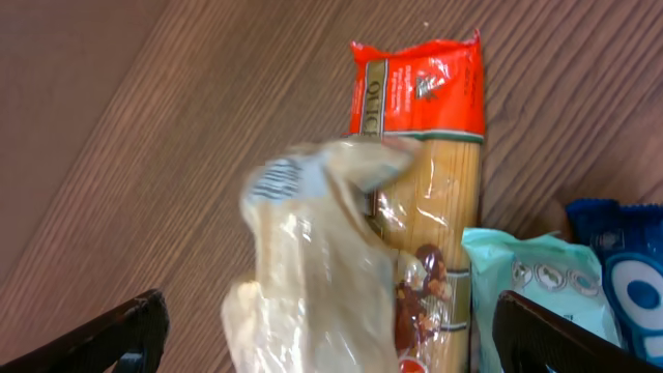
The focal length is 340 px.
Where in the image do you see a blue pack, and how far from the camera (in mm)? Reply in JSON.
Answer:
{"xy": [622, 258], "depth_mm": 160}

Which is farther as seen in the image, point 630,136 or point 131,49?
point 131,49

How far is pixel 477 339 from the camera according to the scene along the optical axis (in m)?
0.185

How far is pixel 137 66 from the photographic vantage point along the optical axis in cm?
32.5

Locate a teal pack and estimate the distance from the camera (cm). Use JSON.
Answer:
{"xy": [528, 280], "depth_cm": 15.9}

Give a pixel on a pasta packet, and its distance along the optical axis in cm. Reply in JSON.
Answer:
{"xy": [425, 114], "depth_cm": 19.3}

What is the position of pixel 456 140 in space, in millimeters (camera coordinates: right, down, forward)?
(71, -25, 187)

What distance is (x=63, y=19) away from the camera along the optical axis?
1.208ft

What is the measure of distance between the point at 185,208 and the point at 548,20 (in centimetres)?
29.9

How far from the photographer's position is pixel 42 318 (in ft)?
1.089

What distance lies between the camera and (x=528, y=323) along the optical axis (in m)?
0.078

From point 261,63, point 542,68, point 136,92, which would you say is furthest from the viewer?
point 136,92

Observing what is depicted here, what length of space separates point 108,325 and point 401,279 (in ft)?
0.466

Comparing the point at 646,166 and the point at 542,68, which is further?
the point at 542,68

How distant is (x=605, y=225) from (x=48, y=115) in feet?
1.613

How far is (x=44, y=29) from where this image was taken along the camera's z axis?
0.377 m

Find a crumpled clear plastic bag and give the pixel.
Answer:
(310, 258)

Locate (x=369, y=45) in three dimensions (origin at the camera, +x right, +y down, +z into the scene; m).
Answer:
(0.030, -0.103, 0.247)

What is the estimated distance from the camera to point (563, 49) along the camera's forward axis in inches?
8.05

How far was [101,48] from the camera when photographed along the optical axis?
34.3 cm

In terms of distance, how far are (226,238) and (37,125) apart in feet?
0.898
